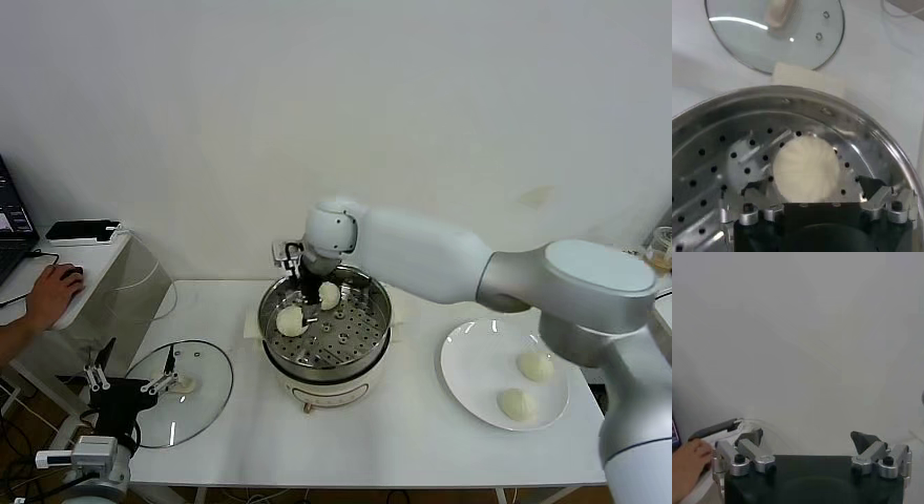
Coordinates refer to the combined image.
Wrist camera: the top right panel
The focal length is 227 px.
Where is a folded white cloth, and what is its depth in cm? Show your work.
Position in the image: (809, 77)
Endpoints: (773, 72), (845, 87)
Size in the image = sqrt((845 - 773)**2 + (87 - 72)**2) = 74 px
Real size ~ 7.8 cm
Depth = focal length * real size / size in the image = 227 * 7.8 / 74 = 23.9 cm
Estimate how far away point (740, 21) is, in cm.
44.1
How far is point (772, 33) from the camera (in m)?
0.454
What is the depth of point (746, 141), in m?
0.260
